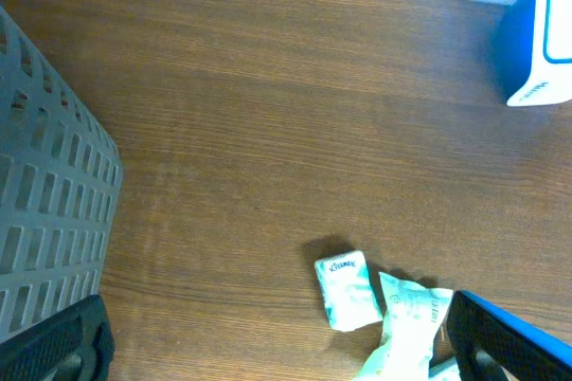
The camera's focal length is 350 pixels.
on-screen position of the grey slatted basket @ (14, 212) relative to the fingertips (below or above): above
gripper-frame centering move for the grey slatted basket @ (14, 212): 0.158 meters to the left; 0.028 meters down
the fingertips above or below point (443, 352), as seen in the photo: above
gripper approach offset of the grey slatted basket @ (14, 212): 0.105 meters
